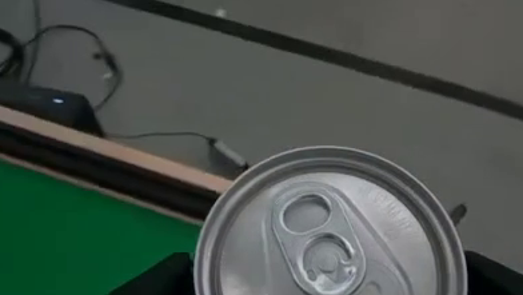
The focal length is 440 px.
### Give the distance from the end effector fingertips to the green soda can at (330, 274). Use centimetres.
about 2.5 cm

